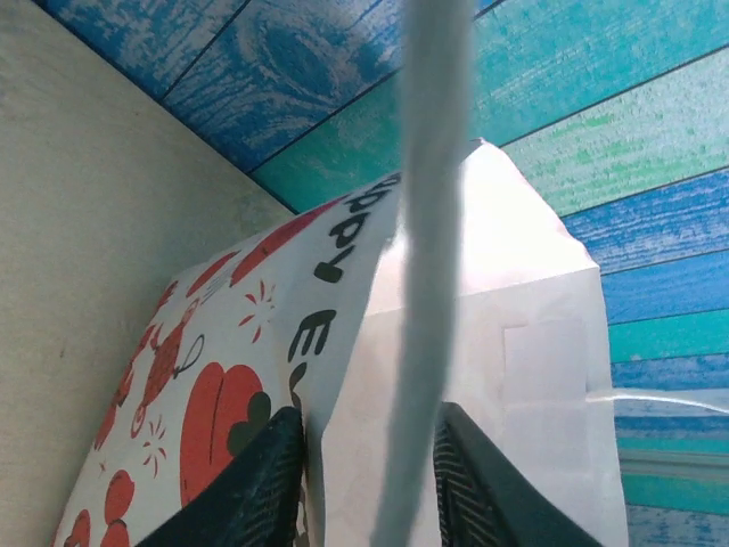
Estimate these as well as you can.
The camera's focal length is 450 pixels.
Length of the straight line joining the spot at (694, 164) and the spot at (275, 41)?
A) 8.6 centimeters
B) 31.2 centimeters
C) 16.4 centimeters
B
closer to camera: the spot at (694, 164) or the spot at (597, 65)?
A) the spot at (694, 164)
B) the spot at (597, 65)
B
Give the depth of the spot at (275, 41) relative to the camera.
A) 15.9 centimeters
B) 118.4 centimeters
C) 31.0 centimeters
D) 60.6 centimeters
C
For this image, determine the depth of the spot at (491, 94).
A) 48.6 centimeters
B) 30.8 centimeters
B
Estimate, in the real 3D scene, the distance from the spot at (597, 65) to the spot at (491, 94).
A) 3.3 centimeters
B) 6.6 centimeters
B
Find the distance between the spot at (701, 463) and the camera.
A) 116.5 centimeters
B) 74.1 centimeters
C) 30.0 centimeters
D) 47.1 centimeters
B
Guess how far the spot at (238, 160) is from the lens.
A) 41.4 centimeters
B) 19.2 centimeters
A
